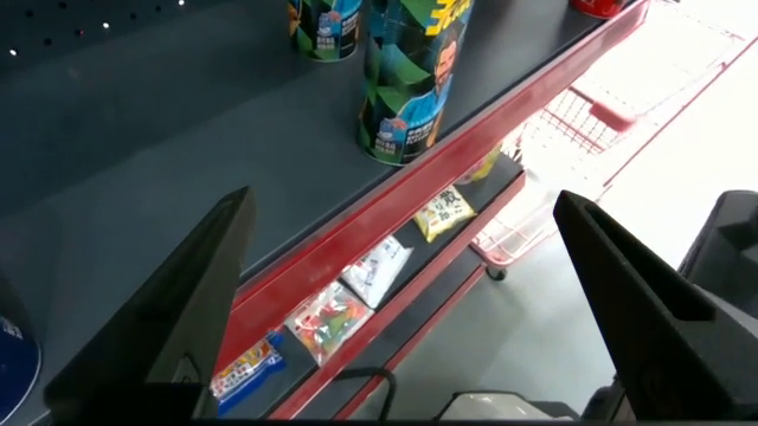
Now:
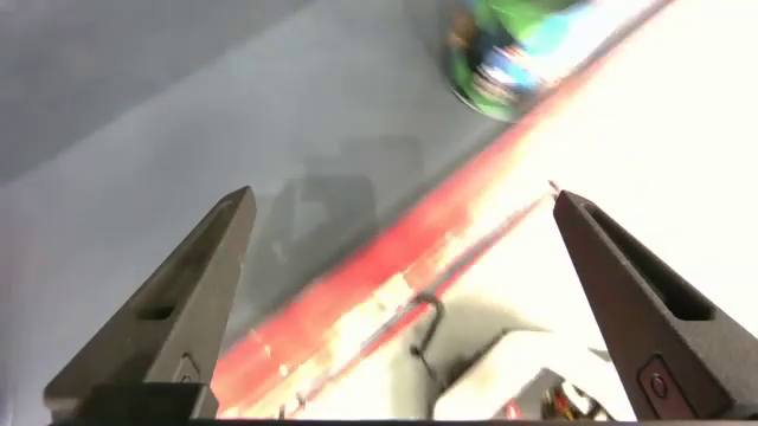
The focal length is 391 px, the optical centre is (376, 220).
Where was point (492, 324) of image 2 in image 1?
[441, 393]
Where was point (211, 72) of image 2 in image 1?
[210, 121]
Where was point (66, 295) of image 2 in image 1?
[93, 268]
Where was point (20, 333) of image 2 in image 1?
[53, 296]
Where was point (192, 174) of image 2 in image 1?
[197, 184]
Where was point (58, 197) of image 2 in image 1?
[86, 201]
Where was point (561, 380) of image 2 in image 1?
out of view
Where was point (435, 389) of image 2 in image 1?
out of view
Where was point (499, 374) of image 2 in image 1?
out of view
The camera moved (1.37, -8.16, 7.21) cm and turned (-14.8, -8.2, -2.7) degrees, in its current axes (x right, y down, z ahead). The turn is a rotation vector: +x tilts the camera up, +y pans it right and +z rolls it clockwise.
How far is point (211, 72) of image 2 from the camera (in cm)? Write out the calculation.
Match in image 1: (210, 121)
Lens distortion: small
With the camera's turn undone = (210, 121) rotated by (14.8, 8.2, 2.7) degrees = (267, 4)
Shift in y = 4 − 72 = -68 px
Pixels from centre = 4 − 220 = -216 px
Depth = (focal length × move down − pixels from centre × move ahead) / shift = (391 × (-8.16) − (-216) × 7.21) / (-68) = (-3190.56 − (-1557.36)) / (-68) = -1633.2 / (-68) = 24.0 cm
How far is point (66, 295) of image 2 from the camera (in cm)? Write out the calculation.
Match in image 1: (93, 268)
Lens distortion: small
With the camera's turn undone = (93, 268) rotated by (14.8, 8.2, 2.7) degrees = (170, 155)
Shift in y = 155 − 295 = -140 px
Pixels from centre = 155 − 220 = -65 px
Depth = (focal length × move down − pixels from centre × move ahead) / shift = (391 × (-8.16) − (-65) × 7.21) / (-140) = (-3190.56 − (-468.65)) / (-140) = -2721.91 / (-140) = 19.4 cm
